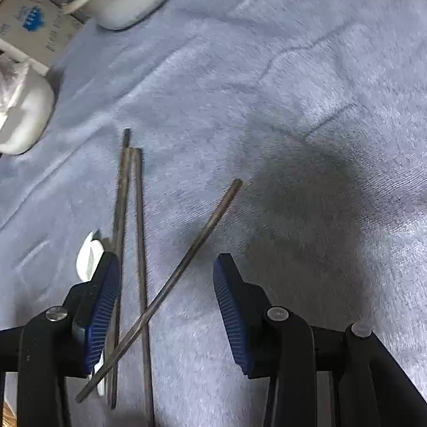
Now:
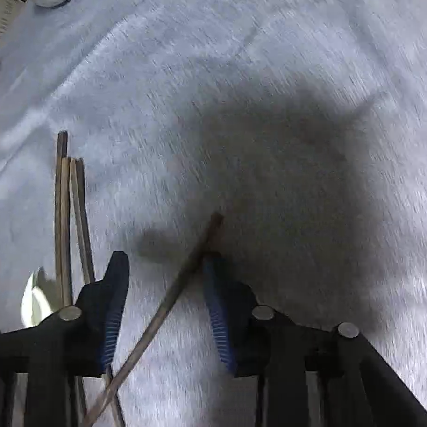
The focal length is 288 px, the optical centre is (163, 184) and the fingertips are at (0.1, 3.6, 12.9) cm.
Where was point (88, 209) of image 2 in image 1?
[144, 183]
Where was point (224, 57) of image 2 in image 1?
[248, 83]
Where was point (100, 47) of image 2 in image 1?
[159, 70]
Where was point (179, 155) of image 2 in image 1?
[214, 147]
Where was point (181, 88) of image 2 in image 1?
[218, 102]
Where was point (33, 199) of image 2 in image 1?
[95, 180]
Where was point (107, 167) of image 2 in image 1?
[162, 154]
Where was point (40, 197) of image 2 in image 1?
[103, 177]
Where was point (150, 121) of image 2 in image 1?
[194, 124]
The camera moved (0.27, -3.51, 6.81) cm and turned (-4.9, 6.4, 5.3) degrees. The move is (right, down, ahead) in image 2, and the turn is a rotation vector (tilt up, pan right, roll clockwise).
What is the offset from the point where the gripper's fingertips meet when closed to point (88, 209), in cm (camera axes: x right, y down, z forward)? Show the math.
In image 1: (144, 183)
Lens distortion: small
With the camera's turn undone = (144, 183) rotated by (4.9, -6.4, -5.3) degrees = (110, 161)
Shift in y = 161 - 209 = -48 px
Pixels from centre = 161 - 184 = -23 px
Depth = (focal length × move down - pixels from centre × move ahead) / shift = (288 × (-3.51) - (-23) × 6.81) / (-48) = (-1010.88 - (-156.63)) / (-48) = -854.25 / (-48) = 17.8 cm
Right of the camera ≈ -4.8 cm
Down from the camera ≈ 1.6 cm
Offset = (right, down, depth) - fingertips = (-4.8, 1.6, 17.8) - (0.1, 3.6, 12.9) = (-4.9, -2.0, 4.9) cm
Between the fingers? no
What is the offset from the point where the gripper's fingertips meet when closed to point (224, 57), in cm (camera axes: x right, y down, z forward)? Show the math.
In image 1: (248, 83)
Lens distortion: too large to triangulate
Depth ≈ 14.4 cm
Right of the camera ≈ 3.3 cm
Down from the camera ≈ -7.0 cm
Offset = (right, down, depth) - fingertips = (3.3, -7.0, 14.4) - (0.1, 3.6, 12.9) = (3.2, -10.6, 1.5) cm
Between the fingers? no
